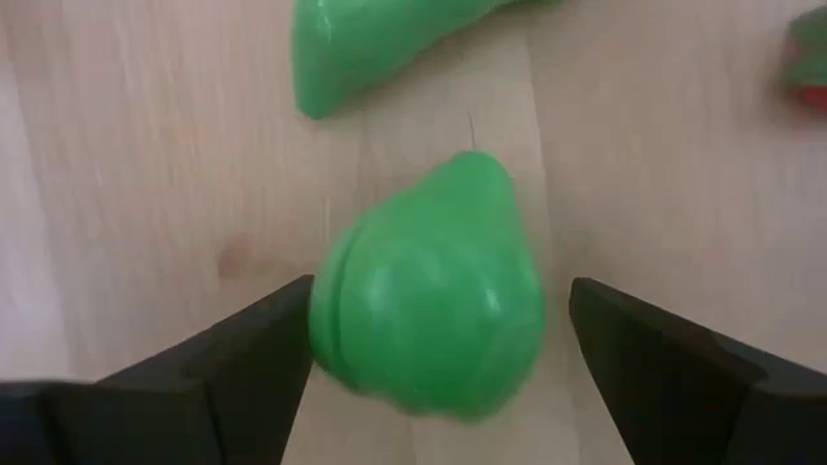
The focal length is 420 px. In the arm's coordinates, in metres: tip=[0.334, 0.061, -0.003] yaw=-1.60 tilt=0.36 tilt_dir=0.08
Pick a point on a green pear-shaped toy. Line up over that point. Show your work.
Green pear-shaped toy: pixel (429, 308)
Going straight down, the gripper lands at: (451, 300)
Gap right in the picture ~ -0.006 m
Gap up in the picture ~ 0.004 m
Picture right, in the arm's axes = (cos(yaw), sin(yaw)) = (cos(-1.60), sin(-1.60)) = (-0.029, -1.000)
Picture up, in the arm's axes = (-sin(yaw), cos(yaw)) = (1.000, -0.029)
Move = gap right * picture right + gap up * picture up = -0.006 * (-0.029, -1.000) + 0.004 * (1.000, -0.029) = (0.004, 0.006) m
Goal = tip + move = (0.334, 0.061) + (0.004, 0.006) = (0.338, 0.067) m
Length of the move = sqrt(0.004**2 + 0.006**2) = 0.007 m
Lined up to begin with (within 0.02 m)? 0.007 < 0.02, so yes
